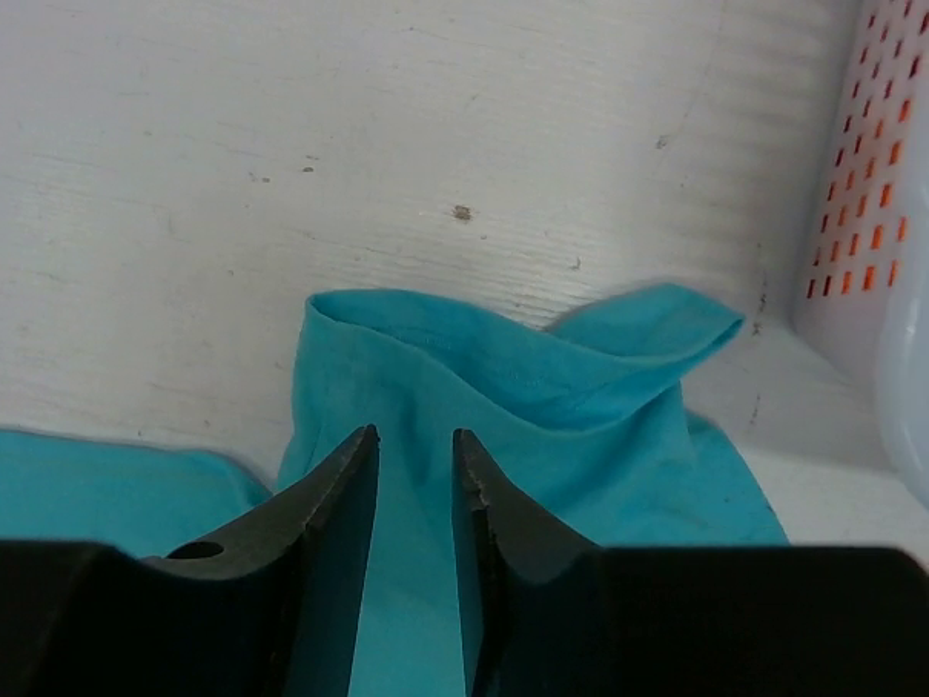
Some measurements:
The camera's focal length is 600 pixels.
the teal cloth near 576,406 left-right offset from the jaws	right: 5.2 centimeters
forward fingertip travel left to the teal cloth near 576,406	3.8 centimeters
